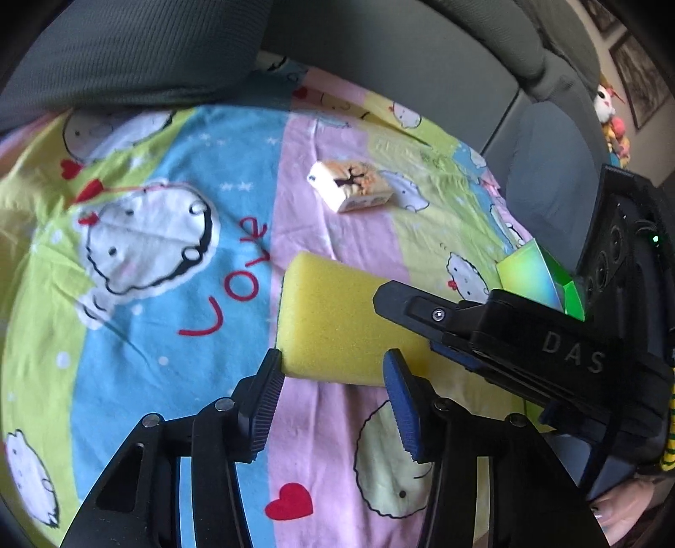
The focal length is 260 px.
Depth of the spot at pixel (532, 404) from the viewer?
The depth is 7.8 in.

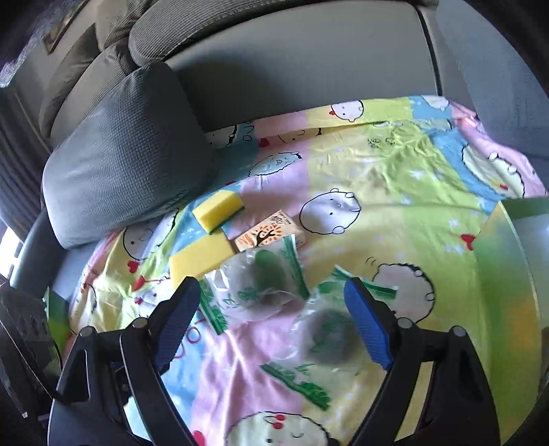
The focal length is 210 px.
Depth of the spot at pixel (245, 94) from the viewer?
The depth is 16.0 in.

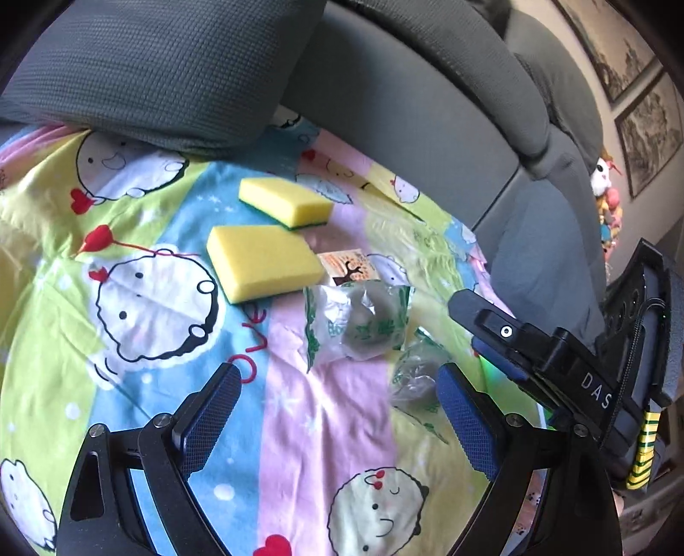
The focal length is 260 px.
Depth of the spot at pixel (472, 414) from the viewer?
The depth is 2.9 in.

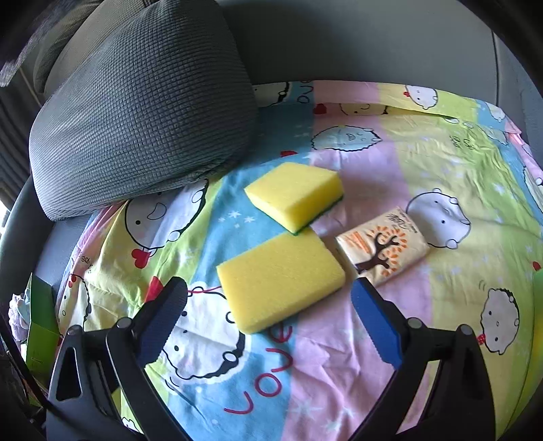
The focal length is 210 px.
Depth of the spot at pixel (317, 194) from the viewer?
The depth is 6.4 in.

